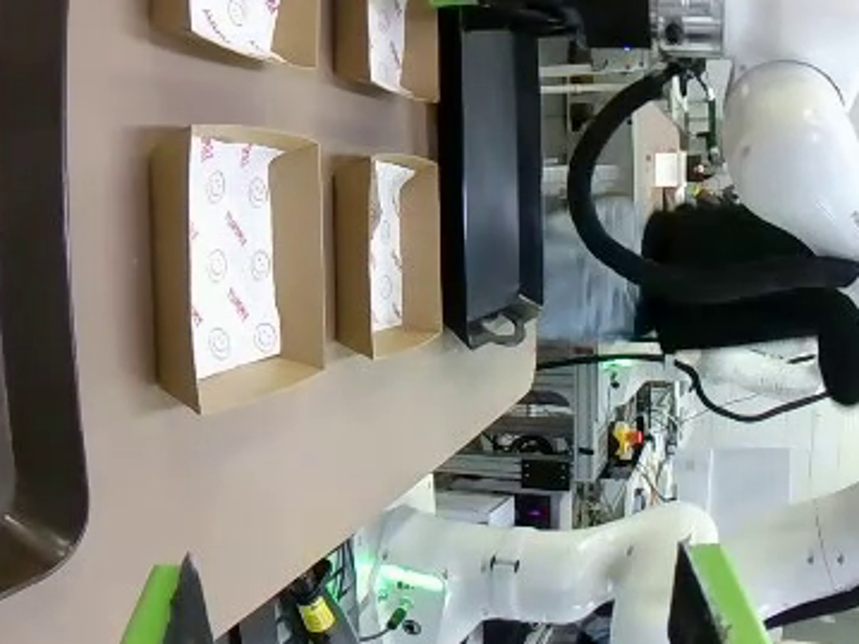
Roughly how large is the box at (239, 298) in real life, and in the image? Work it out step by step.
Real span ≈ 15.4 cm
Edges: (234, 127), (243, 402)
Span in pixels = √((243 − 234)² + (402 − 127)²) = 275 px
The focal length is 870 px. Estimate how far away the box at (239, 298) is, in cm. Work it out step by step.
Depth = focal length × real span ÷ span in pixels = 870 × 15.4 ÷ 275 = 48.7 cm
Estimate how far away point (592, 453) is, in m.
2.474
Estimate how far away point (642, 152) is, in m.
2.505
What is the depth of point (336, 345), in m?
0.608
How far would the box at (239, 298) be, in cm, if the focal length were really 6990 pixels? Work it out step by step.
Depth = focal length × real span ÷ span in pixels = 6990 × 15.4 ÷ 275 = 391.4 cm
